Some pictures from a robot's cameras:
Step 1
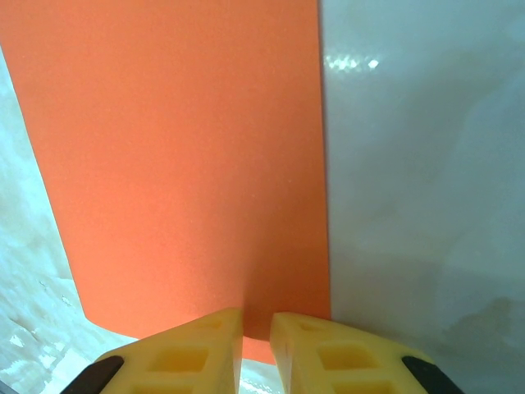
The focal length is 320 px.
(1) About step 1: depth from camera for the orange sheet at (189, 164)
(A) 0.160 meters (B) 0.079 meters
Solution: B
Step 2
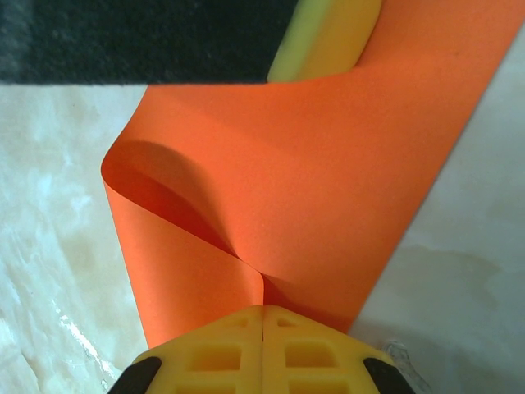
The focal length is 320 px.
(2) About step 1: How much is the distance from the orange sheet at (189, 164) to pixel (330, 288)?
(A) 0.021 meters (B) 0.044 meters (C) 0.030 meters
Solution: B
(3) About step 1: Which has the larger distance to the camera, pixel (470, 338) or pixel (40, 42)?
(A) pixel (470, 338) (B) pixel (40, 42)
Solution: B
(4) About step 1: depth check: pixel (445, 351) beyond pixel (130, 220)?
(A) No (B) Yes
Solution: A
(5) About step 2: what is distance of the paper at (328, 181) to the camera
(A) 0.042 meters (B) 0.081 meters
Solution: B
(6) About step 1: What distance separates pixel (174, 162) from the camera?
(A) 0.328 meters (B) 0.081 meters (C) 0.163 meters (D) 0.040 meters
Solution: B
